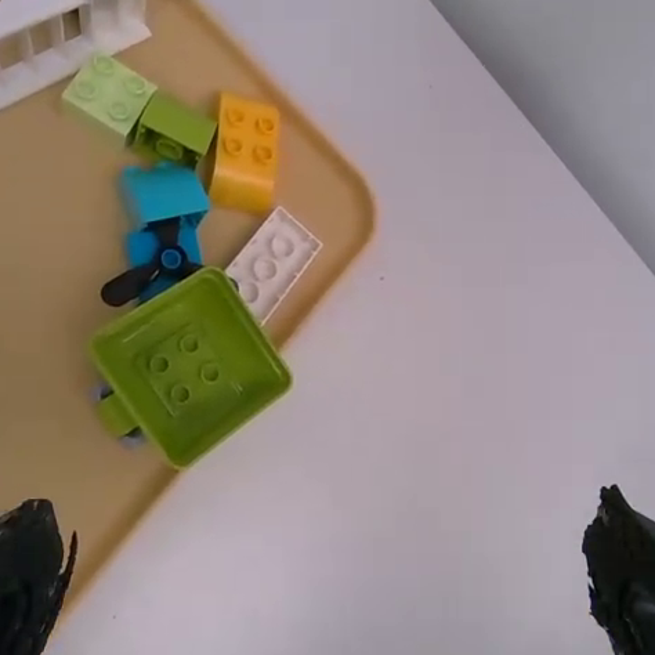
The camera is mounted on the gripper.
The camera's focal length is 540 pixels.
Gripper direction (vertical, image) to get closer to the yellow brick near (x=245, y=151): up.
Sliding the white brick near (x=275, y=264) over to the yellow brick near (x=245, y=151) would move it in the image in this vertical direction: up.
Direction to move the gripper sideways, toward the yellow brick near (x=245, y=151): left.
